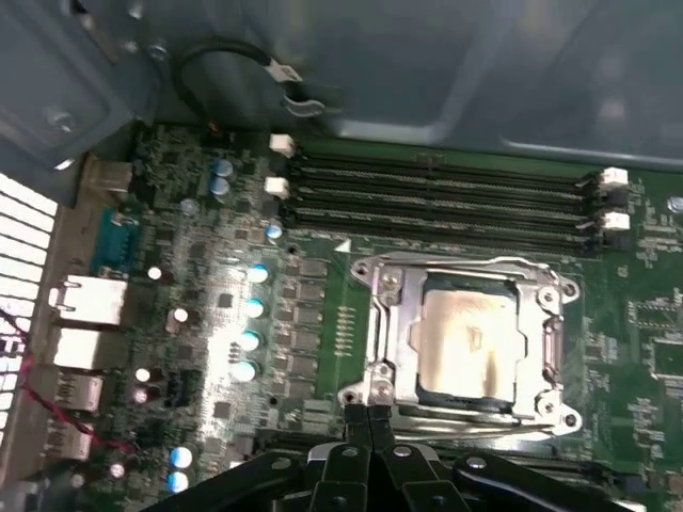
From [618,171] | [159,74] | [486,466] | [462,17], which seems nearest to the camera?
[486,466]

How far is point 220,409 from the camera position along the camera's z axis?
0.580 feet

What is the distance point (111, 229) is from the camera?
0.599ft

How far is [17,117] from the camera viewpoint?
4.79 inches

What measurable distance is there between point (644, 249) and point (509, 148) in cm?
7.7

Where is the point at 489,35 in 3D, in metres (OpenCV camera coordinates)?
(0.048, -0.072, 0.134)

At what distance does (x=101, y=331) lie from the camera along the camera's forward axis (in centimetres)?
15.8

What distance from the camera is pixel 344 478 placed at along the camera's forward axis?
0.099 meters

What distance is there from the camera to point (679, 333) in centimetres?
18.7

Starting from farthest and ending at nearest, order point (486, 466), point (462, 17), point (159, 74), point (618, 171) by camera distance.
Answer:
1. point (618, 171)
2. point (159, 74)
3. point (462, 17)
4. point (486, 466)

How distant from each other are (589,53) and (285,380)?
0.163 meters

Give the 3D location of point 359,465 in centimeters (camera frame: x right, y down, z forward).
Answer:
(0.5, 5.1, 10.6)

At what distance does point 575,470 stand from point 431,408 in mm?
65

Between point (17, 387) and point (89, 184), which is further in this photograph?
point (89, 184)

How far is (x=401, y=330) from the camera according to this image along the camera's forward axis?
179mm

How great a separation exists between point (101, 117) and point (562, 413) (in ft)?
0.696

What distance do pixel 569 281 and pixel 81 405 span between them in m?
0.211

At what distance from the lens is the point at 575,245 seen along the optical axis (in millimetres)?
191

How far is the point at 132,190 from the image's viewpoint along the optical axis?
0.176 meters

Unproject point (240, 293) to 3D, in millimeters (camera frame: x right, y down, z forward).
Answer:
(-43, 15, 187)

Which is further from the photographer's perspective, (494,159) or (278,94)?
(494,159)

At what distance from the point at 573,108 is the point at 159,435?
0.700 feet

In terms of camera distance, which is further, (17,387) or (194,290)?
(194,290)
